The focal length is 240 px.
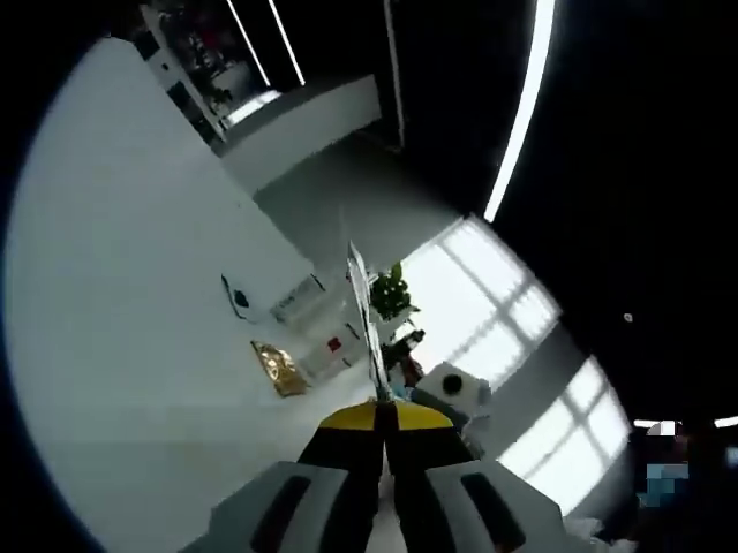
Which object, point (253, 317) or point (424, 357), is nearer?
point (253, 317)

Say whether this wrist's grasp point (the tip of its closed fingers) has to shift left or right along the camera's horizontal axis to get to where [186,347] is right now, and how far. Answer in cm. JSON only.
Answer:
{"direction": "left", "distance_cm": 12.7}

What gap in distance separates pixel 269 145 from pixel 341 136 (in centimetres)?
92.3

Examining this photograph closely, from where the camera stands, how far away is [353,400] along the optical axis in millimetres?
393

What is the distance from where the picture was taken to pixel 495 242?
270.4 cm

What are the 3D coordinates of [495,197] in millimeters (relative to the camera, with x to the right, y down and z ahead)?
(1134, -919, 2105)

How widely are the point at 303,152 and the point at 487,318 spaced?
280.0 centimetres

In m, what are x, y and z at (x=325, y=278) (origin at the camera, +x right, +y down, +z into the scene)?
(-0.085, -0.019, 0.372)

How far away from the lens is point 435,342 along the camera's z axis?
2.41 meters

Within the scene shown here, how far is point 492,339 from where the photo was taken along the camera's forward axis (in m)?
2.38

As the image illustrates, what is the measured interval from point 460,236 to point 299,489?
295.4cm

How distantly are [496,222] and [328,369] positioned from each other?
3.02 m

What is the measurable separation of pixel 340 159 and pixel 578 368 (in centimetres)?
429.7

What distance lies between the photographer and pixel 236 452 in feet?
0.33

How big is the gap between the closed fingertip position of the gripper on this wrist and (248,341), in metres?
0.16

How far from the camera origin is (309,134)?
227.4 centimetres

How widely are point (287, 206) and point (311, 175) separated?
0.61 m

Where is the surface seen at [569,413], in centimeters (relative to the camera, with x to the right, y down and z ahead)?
(221.2, 143.8, 195.3)

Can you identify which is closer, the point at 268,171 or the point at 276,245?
the point at 276,245

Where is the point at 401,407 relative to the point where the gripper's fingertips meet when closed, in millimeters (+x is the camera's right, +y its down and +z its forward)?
(12, 0, -27)

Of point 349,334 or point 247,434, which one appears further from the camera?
point 349,334

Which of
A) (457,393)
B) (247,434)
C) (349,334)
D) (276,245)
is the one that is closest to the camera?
(247,434)

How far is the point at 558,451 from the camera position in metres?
1.81

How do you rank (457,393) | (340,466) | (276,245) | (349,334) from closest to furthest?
(340,466), (457,393), (349,334), (276,245)

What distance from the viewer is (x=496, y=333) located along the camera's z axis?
7.847 ft

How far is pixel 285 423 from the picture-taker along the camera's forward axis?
0.17 metres

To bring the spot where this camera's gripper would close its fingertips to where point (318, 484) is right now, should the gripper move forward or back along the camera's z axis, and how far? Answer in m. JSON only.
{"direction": "back", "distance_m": 0.076}
